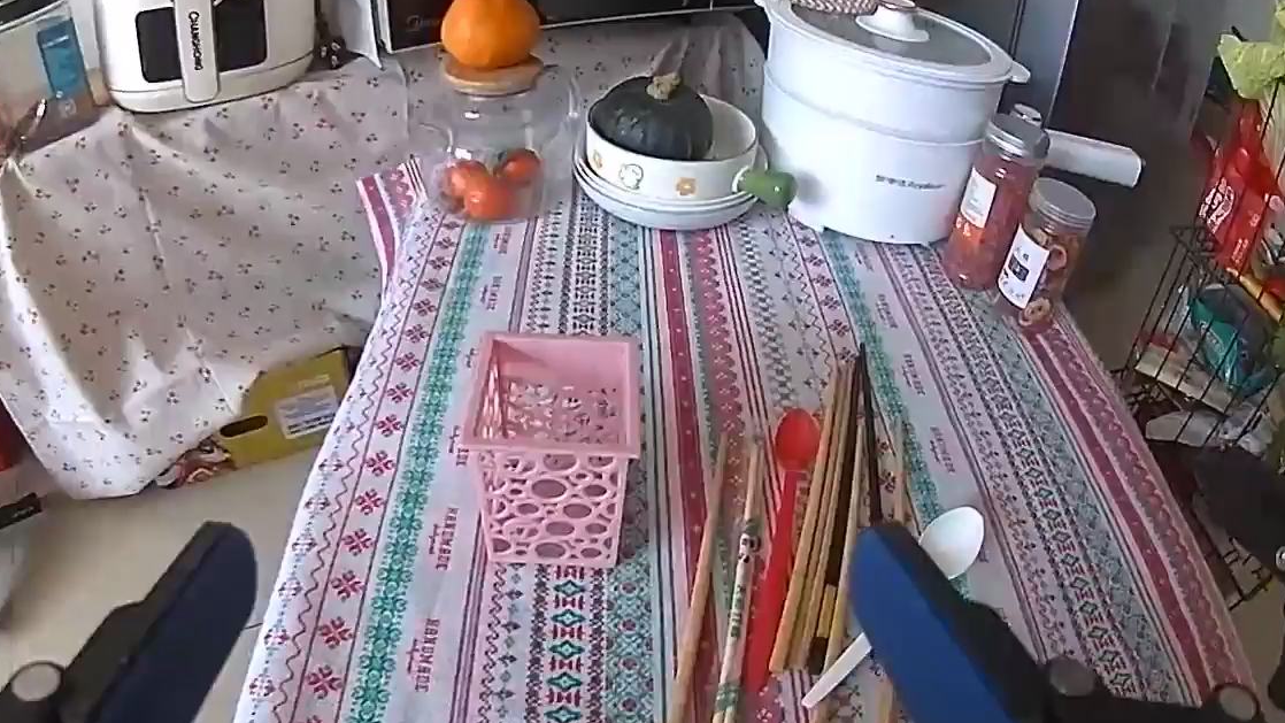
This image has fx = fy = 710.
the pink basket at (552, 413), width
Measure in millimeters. Close to 72 millimeters.
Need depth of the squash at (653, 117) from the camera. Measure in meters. It's roughly 0.551 meters from the lens.
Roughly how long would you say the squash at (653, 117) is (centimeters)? That's around 10.4 centimeters.
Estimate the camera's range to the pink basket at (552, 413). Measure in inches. It's roughly 14.8 inches from the lens.
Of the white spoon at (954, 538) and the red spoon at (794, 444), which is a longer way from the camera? The red spoon is further.
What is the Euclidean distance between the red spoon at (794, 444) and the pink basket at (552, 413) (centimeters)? Looks like 15.5 centimeters.
